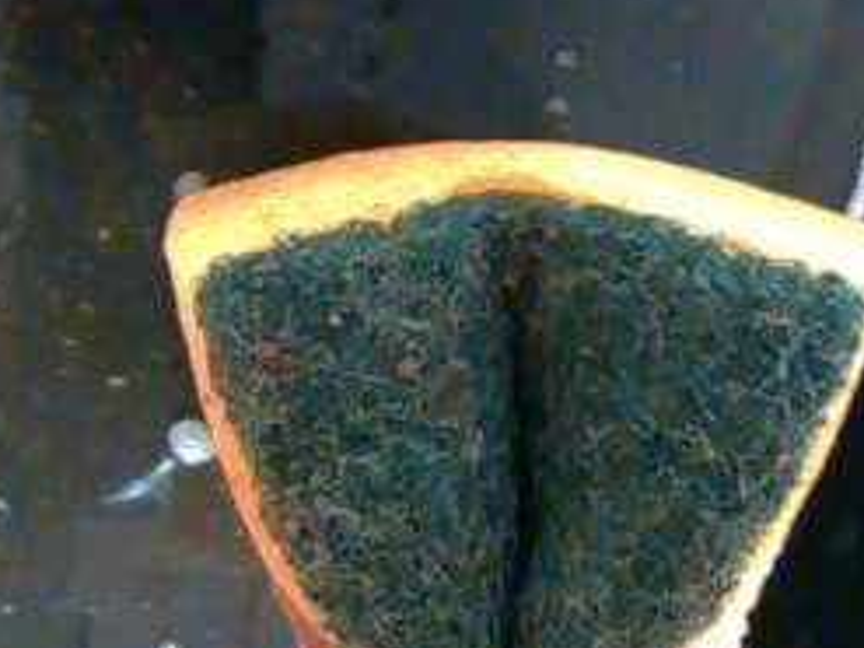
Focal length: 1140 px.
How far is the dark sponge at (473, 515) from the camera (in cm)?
8.5
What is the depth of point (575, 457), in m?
0.09
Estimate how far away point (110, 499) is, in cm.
15.1
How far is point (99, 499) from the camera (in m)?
0.15
